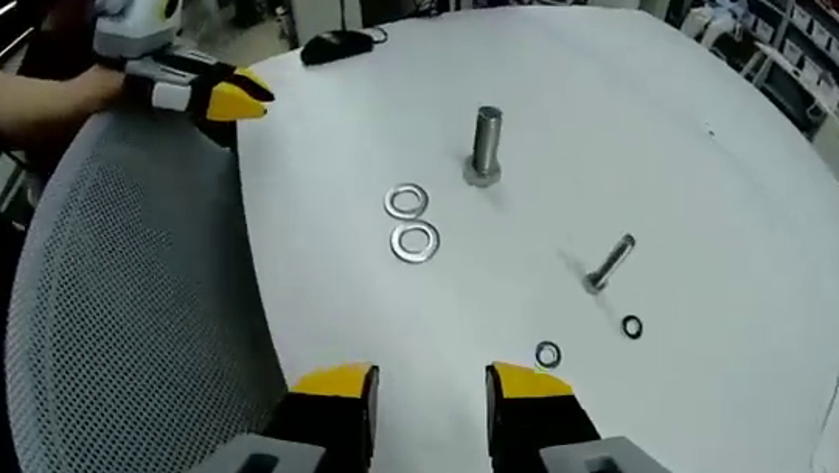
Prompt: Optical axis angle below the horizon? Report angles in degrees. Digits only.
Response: 56

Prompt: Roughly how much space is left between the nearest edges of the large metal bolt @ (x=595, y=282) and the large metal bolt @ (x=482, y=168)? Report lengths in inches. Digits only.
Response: 4.1

